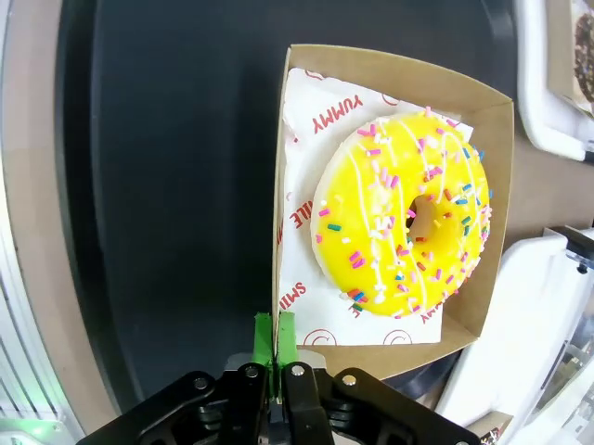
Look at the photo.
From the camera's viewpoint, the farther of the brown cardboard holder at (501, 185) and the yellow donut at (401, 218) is the brown cardboard holder.
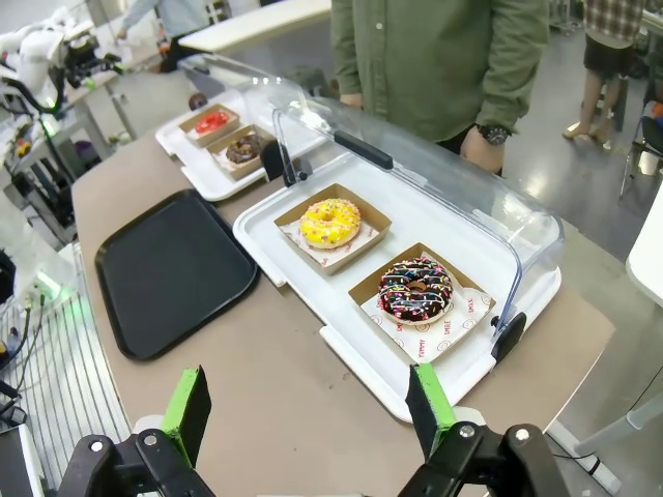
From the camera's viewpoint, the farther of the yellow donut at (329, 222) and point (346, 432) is the yellow donut at (329, 222).
